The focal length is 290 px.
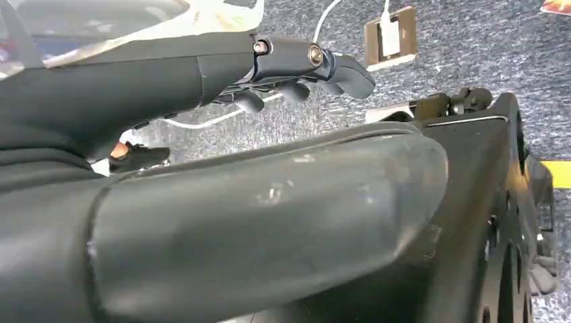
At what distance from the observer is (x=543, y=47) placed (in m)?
0.318

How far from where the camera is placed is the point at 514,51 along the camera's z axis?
33.7cm

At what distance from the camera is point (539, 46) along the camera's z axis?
32.1 cm

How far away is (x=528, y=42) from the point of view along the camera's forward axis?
1.074ft

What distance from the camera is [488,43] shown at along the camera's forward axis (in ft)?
1.173

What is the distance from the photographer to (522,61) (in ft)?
1.084

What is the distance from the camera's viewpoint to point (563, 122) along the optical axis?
299mm

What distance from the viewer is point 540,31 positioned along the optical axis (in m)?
0.321
